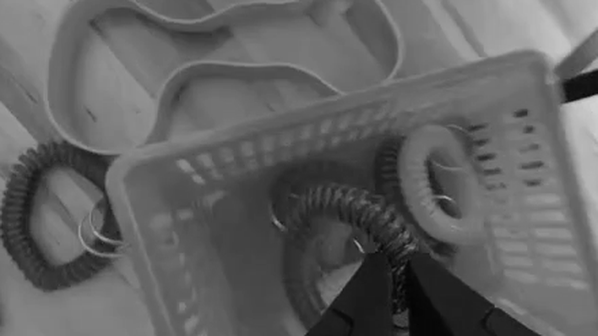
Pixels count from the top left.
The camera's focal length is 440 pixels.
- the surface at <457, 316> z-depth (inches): 2.7
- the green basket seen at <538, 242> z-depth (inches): 6.8
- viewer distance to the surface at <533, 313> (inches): 6.8
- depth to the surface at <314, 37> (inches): 8.0
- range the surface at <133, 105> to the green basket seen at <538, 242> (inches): 7.1
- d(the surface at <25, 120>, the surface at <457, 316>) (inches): 7.4
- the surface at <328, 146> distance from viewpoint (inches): 7.2
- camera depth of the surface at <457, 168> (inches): 7.2
